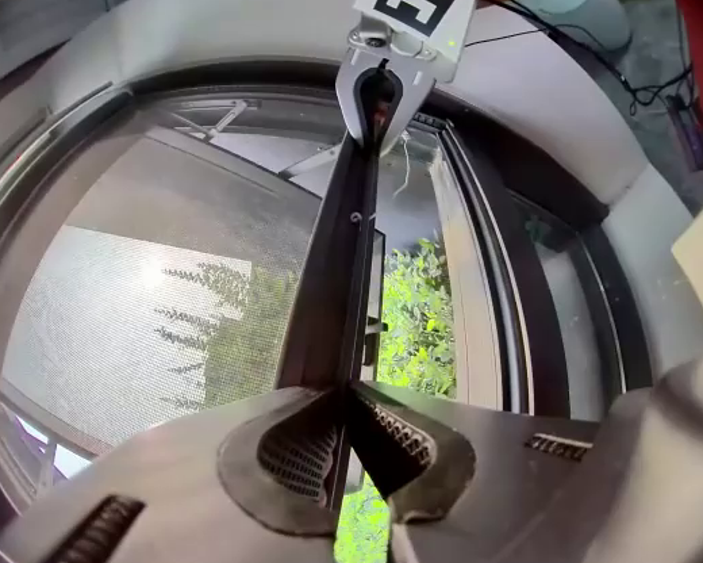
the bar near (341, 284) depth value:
123 mm.
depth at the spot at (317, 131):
392 mm.
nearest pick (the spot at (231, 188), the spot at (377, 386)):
The spot at (377, 386).
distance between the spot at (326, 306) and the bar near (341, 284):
16 mm.
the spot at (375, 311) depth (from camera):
515 mm.
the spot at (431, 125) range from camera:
329 mm.
